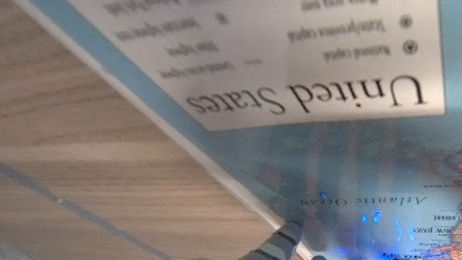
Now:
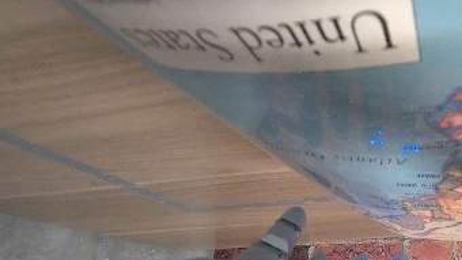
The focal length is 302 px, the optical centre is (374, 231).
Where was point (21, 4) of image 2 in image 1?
[154, 147]
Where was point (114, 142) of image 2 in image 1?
[189, 239]
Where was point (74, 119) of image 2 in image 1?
[163, 220]
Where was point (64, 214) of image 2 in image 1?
out of view
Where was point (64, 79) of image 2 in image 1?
[166, 194]
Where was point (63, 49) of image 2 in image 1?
[173, 176]
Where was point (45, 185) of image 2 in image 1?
[121, 259]
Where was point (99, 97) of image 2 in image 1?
[189, 209]
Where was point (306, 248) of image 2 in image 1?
out of view
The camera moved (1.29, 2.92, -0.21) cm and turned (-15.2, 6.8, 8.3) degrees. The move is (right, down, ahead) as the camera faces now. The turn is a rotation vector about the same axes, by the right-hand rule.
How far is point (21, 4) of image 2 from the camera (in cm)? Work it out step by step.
Same point in image 1: (154, 147)
Lens distortion: small, but non-square pixels can throw off triangulation
Depth ≈ 12.5 cm
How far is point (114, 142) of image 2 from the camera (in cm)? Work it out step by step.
Same point in image 1: (189, 239)
Lens distortion: small, but non-square pixels can throw off triangulation
Depth ≈ 22.8 cm
